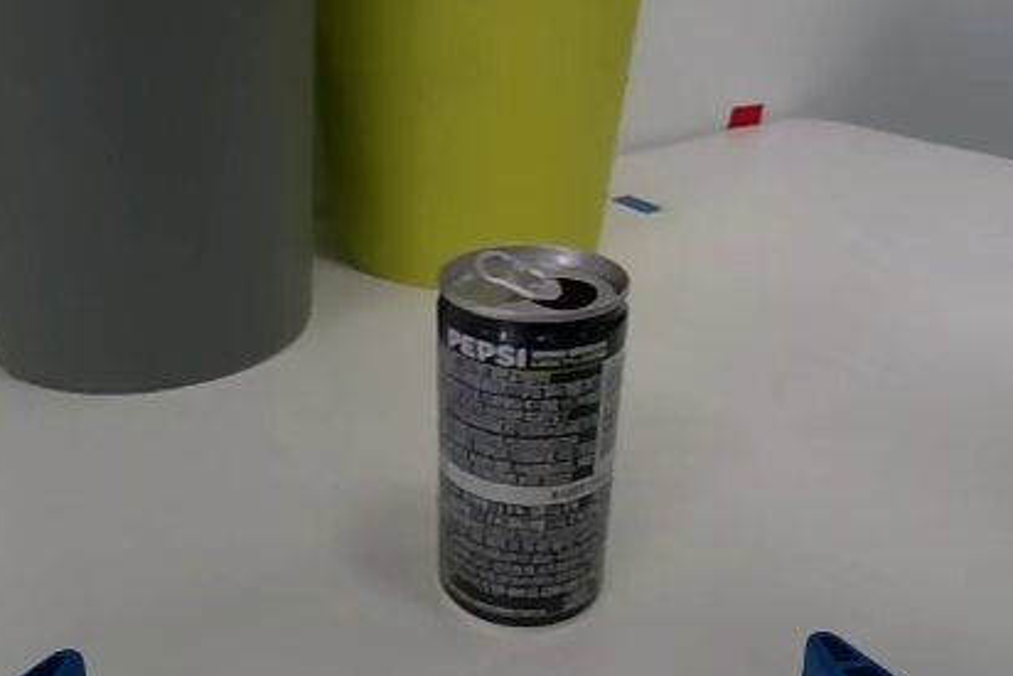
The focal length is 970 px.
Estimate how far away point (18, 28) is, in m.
0.337
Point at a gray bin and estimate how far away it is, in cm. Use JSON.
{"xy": [102, 60], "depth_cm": 34.8}
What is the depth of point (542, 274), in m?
0.268
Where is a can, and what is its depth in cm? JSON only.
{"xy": [529, 367], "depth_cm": 24.6}
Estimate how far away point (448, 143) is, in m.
0.483
